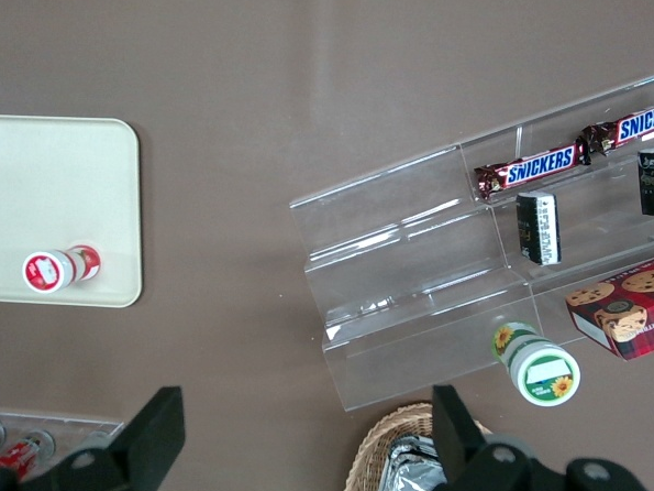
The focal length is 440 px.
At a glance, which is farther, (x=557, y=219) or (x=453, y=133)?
(x=453, y=133)

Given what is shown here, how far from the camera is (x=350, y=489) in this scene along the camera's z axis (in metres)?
0.598

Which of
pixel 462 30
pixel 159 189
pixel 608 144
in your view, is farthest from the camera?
pixel 159 189

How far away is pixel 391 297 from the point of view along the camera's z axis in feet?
1.953

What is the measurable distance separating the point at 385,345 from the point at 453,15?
0.424 meters

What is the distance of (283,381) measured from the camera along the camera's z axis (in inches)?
24.91

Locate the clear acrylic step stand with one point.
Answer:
(421, 298)

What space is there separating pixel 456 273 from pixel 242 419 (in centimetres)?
37.4

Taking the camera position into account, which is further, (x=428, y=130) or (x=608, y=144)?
(x=428, y=130)

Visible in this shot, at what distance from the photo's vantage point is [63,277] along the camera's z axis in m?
0.543

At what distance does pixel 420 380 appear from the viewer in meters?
0.513

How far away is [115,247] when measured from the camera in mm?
618

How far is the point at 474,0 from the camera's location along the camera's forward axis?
21.07 inches

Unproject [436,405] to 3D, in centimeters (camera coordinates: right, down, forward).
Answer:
(3.3, 4.8, 13.2)

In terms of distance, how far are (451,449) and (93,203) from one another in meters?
0.619

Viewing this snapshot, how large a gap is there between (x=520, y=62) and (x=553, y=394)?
1.348ft

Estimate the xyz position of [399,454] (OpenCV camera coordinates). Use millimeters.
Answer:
(96, 276, 580)

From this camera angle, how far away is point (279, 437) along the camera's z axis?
64.7 cm
